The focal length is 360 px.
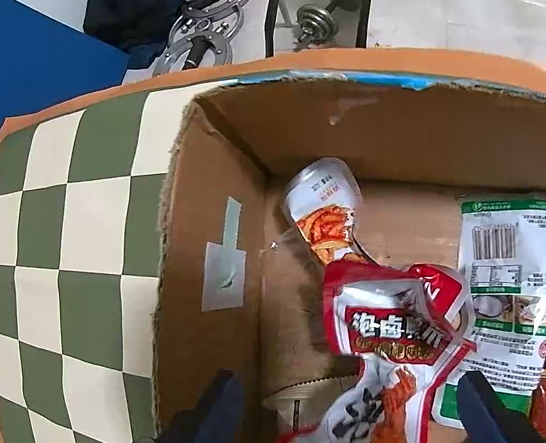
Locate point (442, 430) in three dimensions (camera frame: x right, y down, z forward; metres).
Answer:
(0.099, 0.126, 0.169)

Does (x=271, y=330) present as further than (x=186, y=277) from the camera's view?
Yes

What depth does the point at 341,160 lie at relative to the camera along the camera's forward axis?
172mm

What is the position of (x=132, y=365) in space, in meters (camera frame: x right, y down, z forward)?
(-0.109, 0.101, 0.234)

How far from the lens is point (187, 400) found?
12.8cm

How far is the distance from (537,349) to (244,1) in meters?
0.713

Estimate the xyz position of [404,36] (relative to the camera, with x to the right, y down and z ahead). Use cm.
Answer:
(20.0, -32.2, 51.1)

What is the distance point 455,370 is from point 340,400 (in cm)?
6.9

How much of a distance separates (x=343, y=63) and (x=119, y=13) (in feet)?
1.986

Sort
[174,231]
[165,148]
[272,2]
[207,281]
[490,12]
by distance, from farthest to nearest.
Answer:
[272,2] > [490,12] > [165,148] > [207,281] > [174,231]

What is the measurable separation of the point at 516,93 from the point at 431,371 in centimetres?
13.9

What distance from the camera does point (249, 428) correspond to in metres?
0.182

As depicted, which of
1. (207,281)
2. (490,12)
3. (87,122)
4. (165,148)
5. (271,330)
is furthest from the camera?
(490,12)

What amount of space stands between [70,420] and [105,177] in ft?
0.696

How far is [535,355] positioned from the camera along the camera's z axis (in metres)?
0.135

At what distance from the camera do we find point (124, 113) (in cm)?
26.7

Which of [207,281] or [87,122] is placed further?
[87,122]

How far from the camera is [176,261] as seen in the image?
125mm

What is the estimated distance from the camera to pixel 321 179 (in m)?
0.174

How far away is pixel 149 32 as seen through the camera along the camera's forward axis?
62.0cm

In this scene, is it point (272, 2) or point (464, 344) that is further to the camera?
point (272, 2)

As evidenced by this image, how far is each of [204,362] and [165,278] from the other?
0.047 meters

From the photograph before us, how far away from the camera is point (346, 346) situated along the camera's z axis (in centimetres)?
16.2
